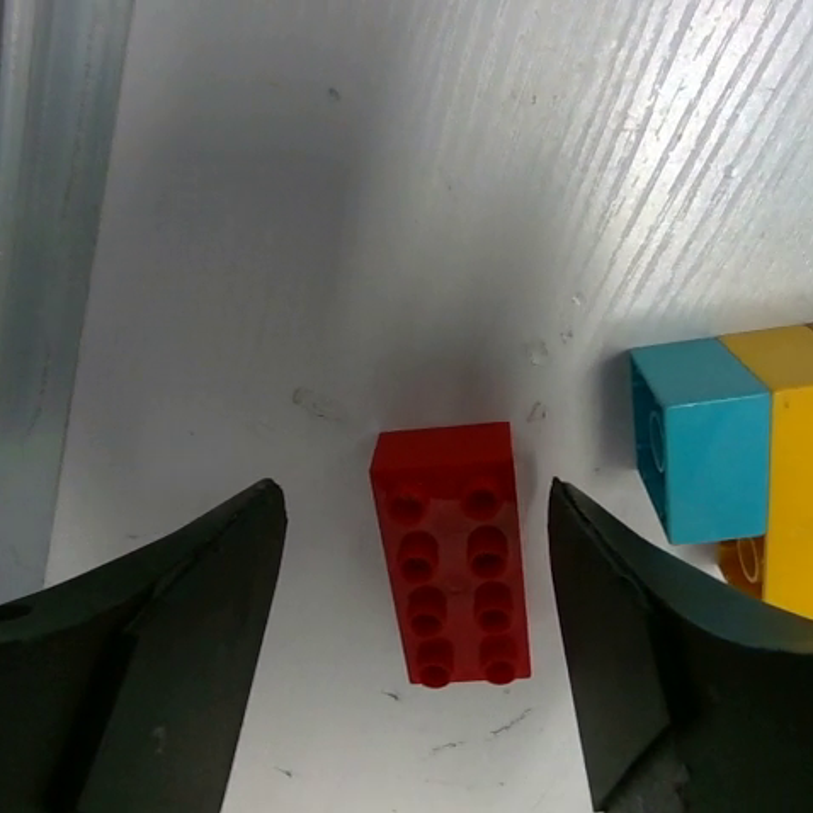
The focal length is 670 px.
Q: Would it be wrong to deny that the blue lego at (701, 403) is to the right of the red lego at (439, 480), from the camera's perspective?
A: Yes.
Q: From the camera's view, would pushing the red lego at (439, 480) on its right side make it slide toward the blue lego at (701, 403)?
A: No.
